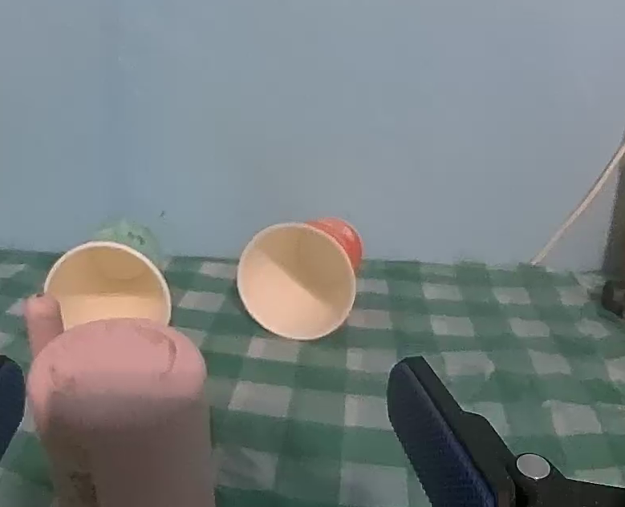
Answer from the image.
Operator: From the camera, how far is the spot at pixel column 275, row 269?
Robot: Around 38.9 cm.
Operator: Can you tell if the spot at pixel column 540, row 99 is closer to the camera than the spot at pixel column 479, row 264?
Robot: Yes.
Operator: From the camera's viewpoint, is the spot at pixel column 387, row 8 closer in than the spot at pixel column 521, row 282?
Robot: Yes.
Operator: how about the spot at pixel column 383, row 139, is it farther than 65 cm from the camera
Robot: No.
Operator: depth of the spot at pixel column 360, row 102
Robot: Around 41.4 cm.
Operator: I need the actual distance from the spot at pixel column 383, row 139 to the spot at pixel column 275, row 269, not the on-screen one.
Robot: Around 15.0 cm.
